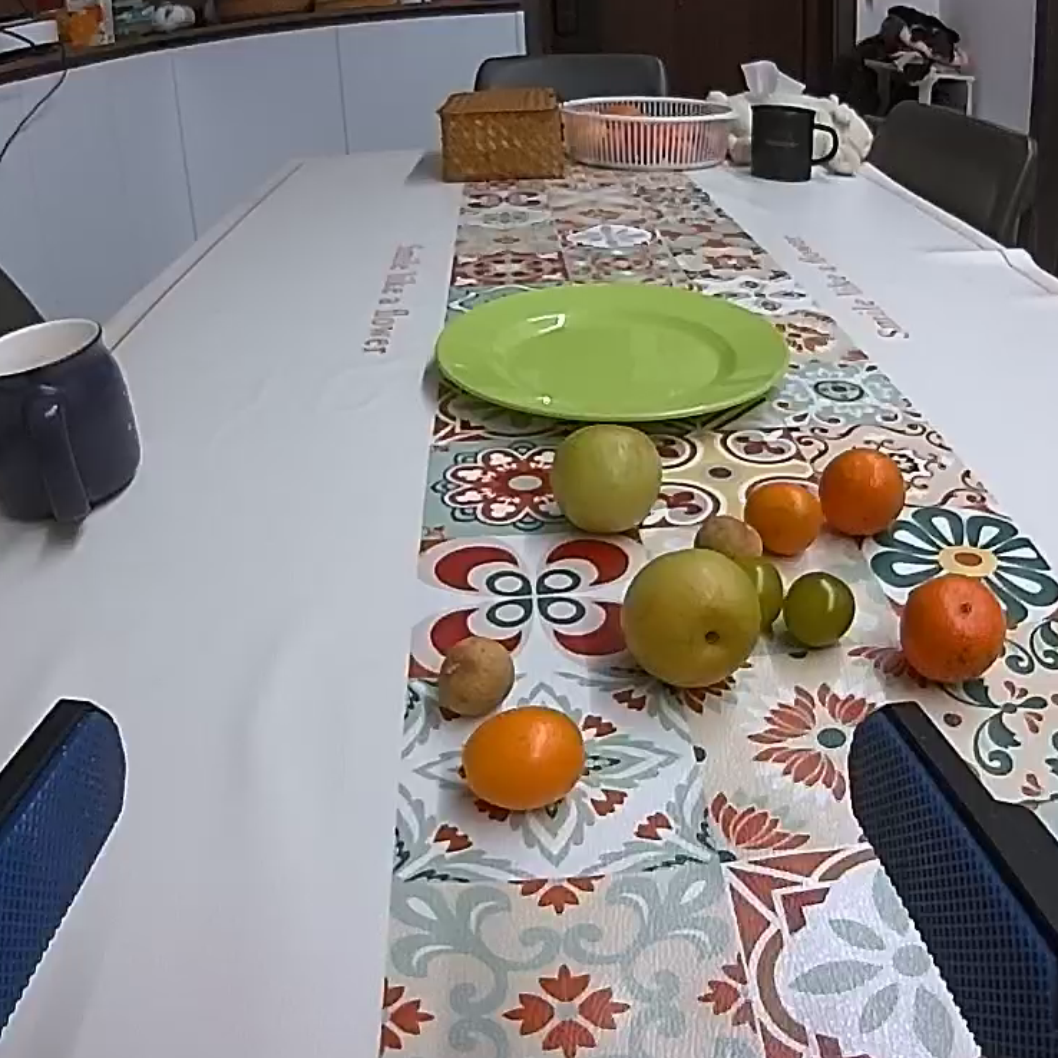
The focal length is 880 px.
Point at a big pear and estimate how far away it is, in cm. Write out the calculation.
Pixel: (694, 617)
Endpoints: (657, 678), (728, 555)
Span in the image = sqrt((728 - 657)^2 + (678 - 555)^2) = 142 px
Physical span ≈ 4.9 cm
Distance from the camera = focal length * physical span / span in the image = 880 * 4.9 / 142 = 30.4 cm
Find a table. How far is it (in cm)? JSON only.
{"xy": [240, 605], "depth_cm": 36.2}
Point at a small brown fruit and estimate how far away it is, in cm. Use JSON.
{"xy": [476, 680], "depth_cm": 29.1}
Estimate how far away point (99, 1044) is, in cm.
18.6
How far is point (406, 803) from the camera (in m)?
0.267
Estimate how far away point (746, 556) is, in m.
0.337
